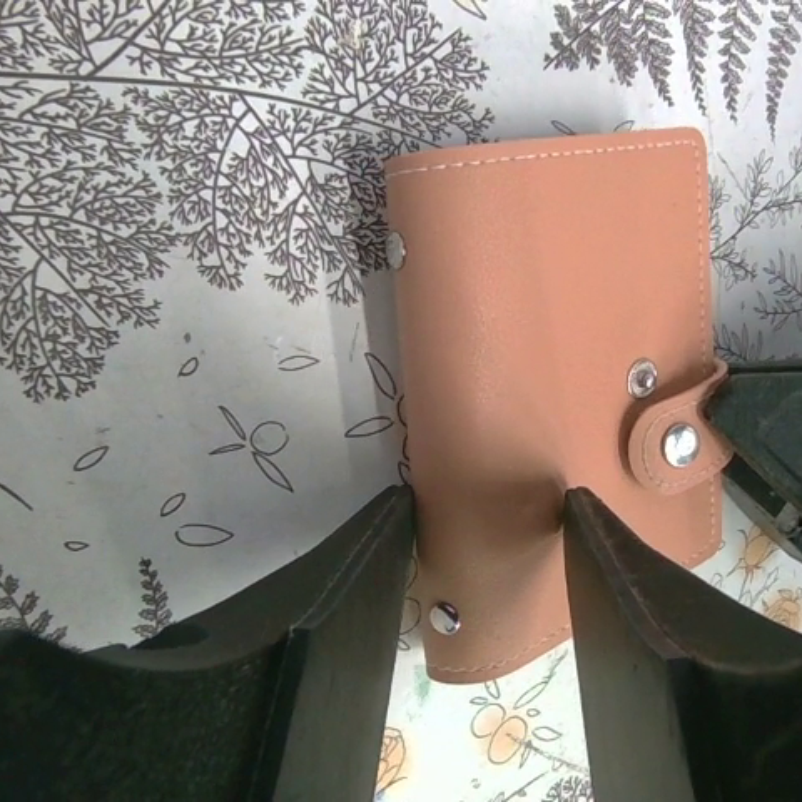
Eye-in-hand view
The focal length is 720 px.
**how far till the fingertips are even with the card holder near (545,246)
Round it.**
3 centimetres

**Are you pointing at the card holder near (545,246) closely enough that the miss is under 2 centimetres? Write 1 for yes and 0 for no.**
0

